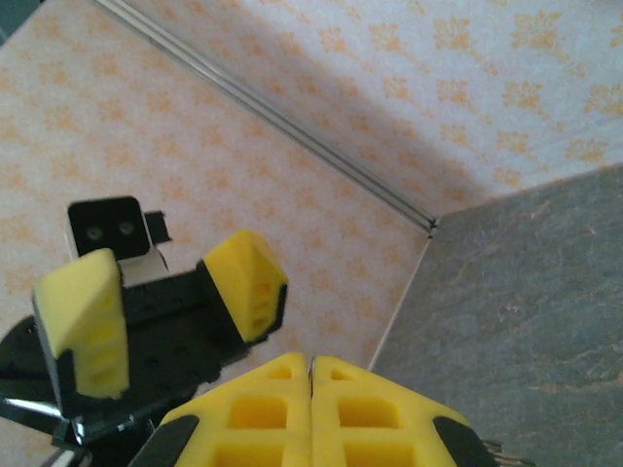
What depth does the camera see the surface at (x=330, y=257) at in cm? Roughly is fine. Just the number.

86

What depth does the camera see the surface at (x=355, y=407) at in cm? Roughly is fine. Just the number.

7

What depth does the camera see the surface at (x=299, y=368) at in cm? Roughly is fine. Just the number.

8

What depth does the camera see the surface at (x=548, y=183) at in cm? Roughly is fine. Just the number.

61

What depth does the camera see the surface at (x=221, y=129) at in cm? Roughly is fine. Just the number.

82

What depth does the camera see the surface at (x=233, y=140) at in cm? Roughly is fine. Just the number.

83

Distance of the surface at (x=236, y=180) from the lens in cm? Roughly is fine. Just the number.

82

